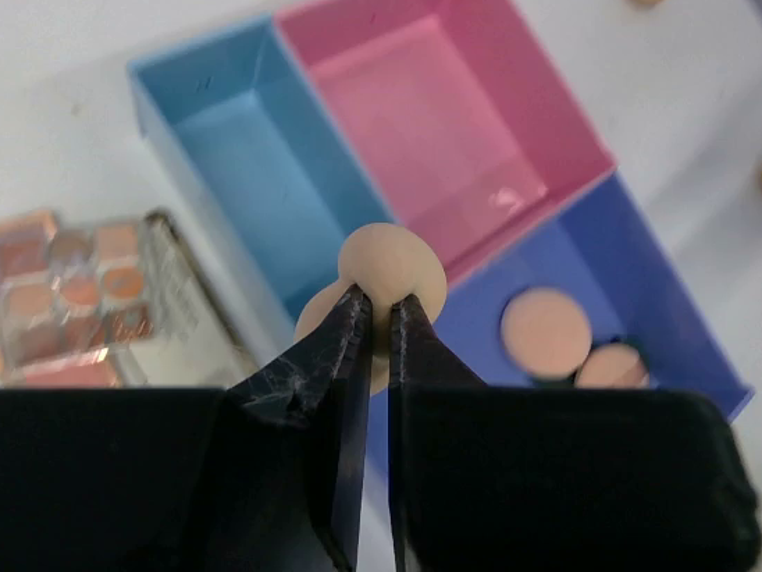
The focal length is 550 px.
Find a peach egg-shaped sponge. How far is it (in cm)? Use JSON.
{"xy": [545, 327], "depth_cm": 35.4}
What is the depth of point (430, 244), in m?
0.357
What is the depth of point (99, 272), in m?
0.269
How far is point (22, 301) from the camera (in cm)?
25.6
